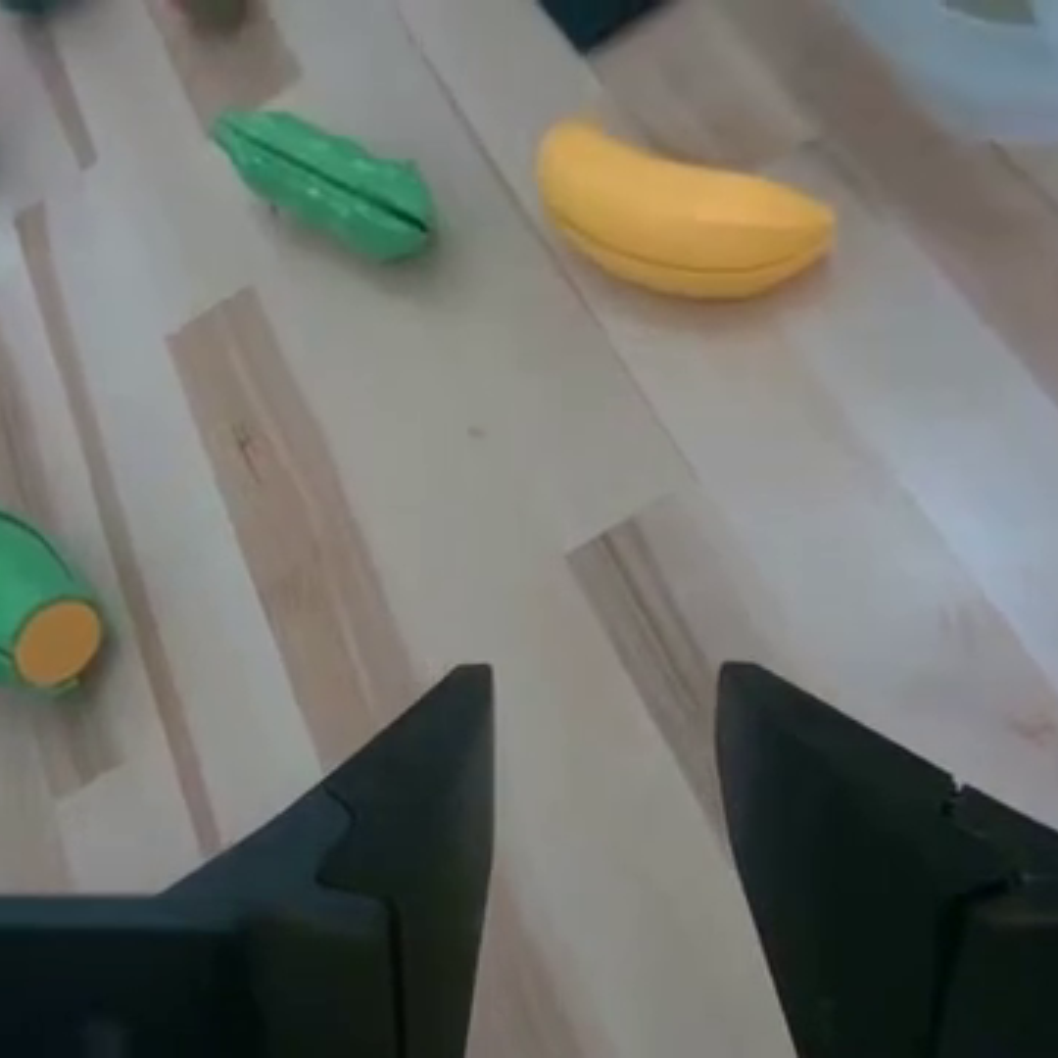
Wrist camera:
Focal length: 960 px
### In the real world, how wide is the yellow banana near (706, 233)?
35 mm

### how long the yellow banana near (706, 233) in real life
83 mm

